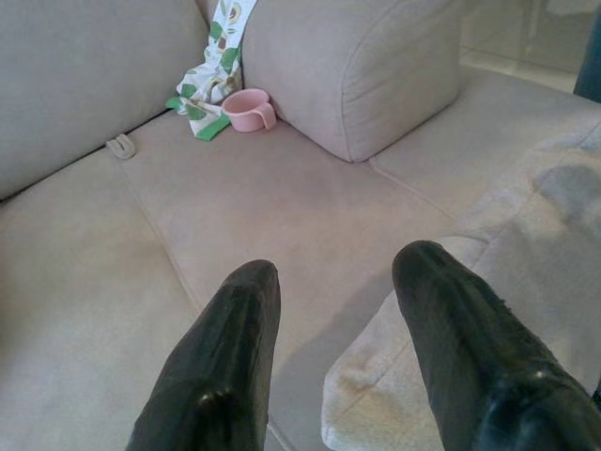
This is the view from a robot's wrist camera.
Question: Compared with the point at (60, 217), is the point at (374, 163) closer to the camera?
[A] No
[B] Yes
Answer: B

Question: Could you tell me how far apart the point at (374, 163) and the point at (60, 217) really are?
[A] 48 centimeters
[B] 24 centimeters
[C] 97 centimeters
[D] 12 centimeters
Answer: A

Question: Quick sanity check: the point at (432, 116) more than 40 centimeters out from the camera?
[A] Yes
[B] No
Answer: A

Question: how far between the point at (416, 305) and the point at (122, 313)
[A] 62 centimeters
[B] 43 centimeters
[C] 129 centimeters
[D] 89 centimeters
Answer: B

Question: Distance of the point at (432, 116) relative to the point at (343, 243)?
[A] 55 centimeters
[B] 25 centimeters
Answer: B

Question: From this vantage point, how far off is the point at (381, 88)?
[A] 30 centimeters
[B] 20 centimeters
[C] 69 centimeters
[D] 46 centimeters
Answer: D

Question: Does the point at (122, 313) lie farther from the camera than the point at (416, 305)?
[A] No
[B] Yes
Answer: B

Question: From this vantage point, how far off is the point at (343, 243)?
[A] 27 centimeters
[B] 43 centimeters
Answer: B

